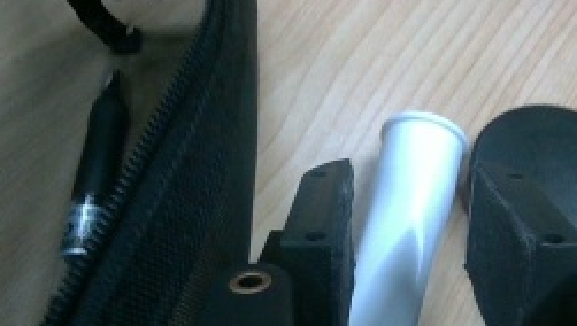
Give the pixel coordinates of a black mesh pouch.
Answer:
[17,143]

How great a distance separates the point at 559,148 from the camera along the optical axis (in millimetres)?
135

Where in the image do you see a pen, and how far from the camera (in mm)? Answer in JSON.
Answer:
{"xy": [95, 173], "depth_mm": 166}

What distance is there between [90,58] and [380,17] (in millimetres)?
114

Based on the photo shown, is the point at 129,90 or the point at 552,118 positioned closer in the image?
the point at 552,118

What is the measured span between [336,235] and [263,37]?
0.139 meters

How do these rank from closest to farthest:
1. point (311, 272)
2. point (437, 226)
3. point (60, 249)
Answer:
point (311, 272)
point (437, 226)
point (60, 249)

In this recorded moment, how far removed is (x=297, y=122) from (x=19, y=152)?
0.095 m

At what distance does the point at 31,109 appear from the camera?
0.644 ft

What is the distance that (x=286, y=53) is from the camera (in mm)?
196

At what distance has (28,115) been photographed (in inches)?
7.66

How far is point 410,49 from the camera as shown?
0.188 m

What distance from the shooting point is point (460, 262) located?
0.454ft

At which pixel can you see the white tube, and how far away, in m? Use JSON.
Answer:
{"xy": [396, 267], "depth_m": 0.121}

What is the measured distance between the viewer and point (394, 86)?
0.179 meters

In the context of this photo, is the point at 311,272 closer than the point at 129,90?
Yes

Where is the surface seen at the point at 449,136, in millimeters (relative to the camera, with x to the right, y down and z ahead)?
(45, -7, 134)

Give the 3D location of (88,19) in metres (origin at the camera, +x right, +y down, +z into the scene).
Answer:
(-0.070, -0.051, 0.194)

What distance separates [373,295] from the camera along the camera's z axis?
0.118 metres
